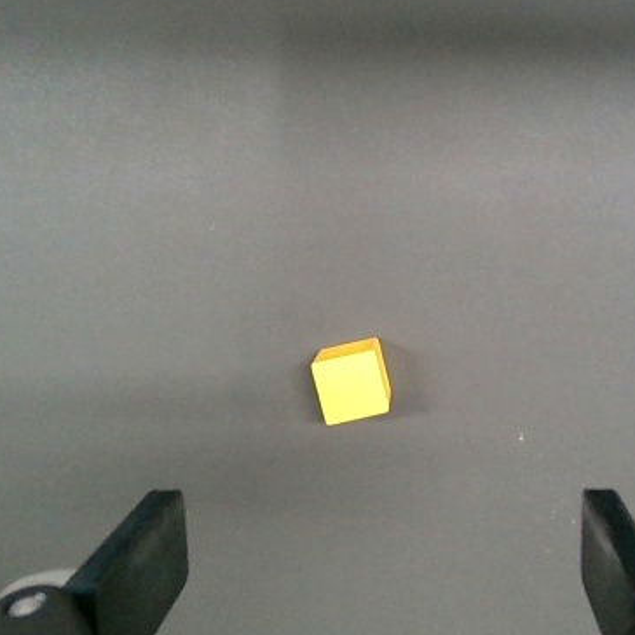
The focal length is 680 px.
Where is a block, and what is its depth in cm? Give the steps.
Location: (351, 381)
Edge pixels: (315, 390), (390, 373)
Size in the image = sqrt((390 - 315)^2 + (390 - 373)^2) = 77 px
Real size: about 5.9 cm
Depth = focal length * real size / size in the image = 680 * 5.9 / 77 = 52.1 cm
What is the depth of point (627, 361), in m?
0.564
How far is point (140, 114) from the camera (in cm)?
53.7
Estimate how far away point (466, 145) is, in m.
0.544
